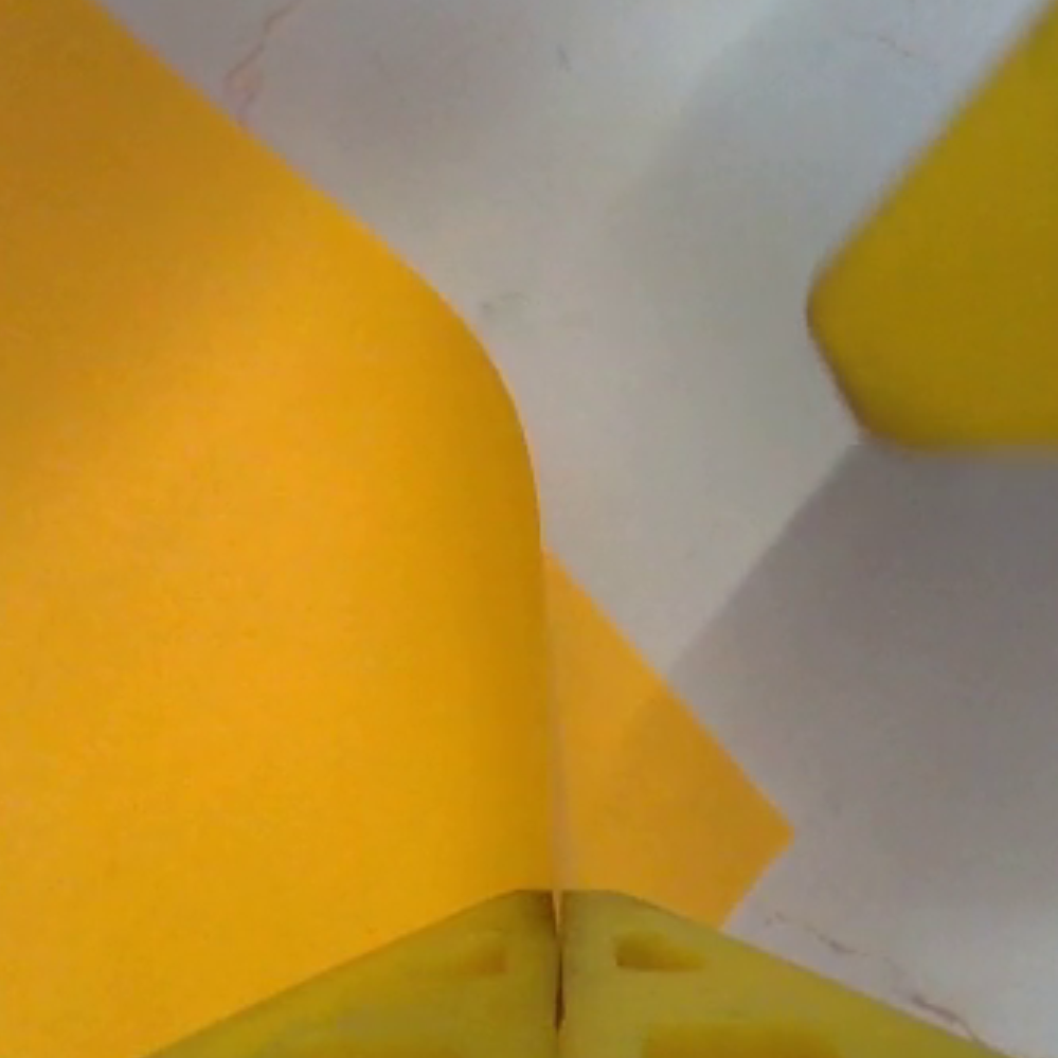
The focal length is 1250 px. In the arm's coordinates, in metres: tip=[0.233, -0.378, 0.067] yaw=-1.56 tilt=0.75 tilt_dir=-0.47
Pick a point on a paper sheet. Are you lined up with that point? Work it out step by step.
Paper sheet: pixel (36, 624)
Spot straight below the gripper: (389, 894)
Gap right in the picture ~ -0.038 m
Gap up in the picture ~ 0.029 m
Picture right, in the arm's axes = (cos(yaw), sin(yaw)) = (cos(-1.56), sin(-1.56)) = (0.011, -1.000)
Picture up, in the arm's axes = (-sin(yaw), cos(yaw)) = (1.000, 0.011)
Move = gap right * picture right + gap up * picture up = -0.038 * (0.011, -1.000) + 0.029 * (1.000, 0.011) = (0.029, 0.038) m
Goal = tip + move = (0.233, -0.378) + (0.029, 0.038) = (0.262, -0.340) m
Distance to move = sqrt(0.029**2 + 0.038**2) = 0.048 m
Lined up (within 0.02 m)? 0.048 >= 0.02, so no
